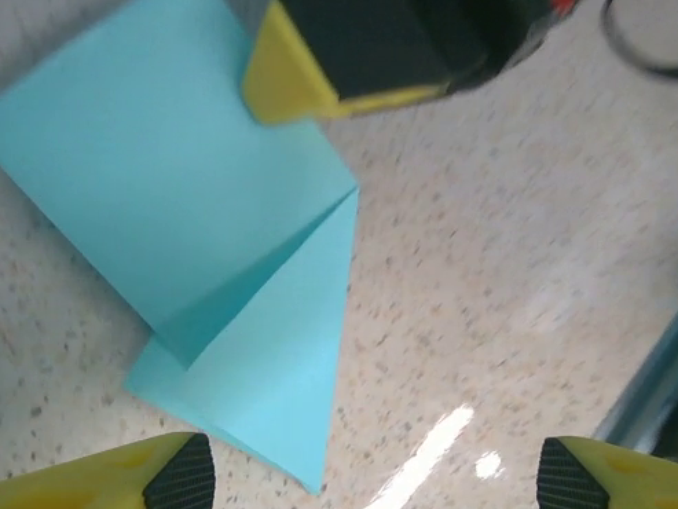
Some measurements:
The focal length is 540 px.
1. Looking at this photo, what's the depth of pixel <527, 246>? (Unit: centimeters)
around 29.7cm
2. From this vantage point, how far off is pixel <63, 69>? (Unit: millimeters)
around 183mm
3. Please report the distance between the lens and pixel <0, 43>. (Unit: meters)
around 0.234m
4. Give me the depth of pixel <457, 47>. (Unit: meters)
around 0.156m
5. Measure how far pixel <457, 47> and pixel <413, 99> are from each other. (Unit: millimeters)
around 30mm
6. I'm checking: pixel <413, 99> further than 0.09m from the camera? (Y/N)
Y
